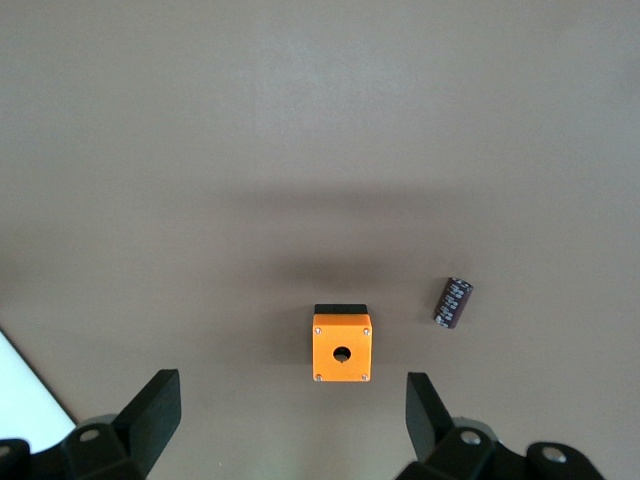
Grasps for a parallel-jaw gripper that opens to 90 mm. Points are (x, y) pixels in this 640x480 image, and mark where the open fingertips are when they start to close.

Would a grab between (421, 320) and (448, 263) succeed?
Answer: No

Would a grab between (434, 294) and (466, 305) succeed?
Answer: Yes

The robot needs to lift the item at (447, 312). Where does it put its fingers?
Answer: [[432, 322], [474, 279]]

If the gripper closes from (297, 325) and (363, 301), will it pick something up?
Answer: No

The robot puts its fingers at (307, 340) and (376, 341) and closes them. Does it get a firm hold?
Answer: Yes

